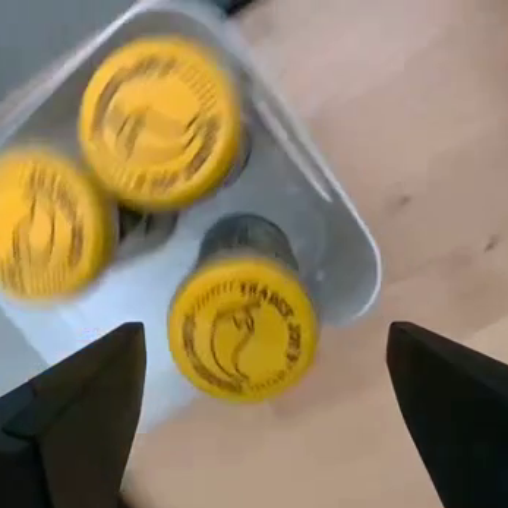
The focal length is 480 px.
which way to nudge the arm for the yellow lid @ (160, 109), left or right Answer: left
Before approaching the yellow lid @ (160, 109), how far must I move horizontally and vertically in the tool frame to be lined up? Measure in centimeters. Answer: left 2.8cm, up 5.2cm
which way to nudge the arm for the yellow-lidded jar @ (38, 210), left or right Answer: left
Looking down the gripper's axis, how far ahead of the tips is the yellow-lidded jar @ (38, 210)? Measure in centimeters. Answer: around 4.5cm
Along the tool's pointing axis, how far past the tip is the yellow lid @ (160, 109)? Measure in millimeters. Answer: around 48mm
